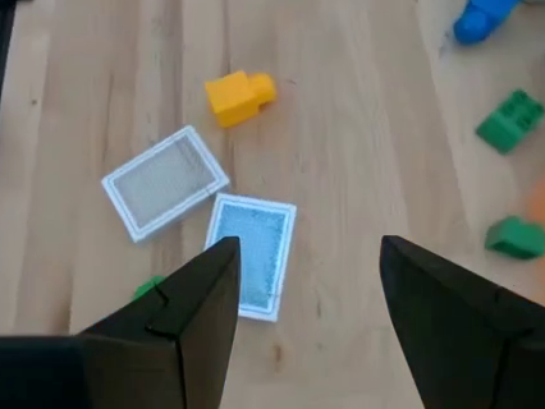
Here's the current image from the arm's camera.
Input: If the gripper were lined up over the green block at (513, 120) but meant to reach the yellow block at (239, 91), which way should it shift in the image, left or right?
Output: left
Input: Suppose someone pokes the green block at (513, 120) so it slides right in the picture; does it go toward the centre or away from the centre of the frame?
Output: away from the centre
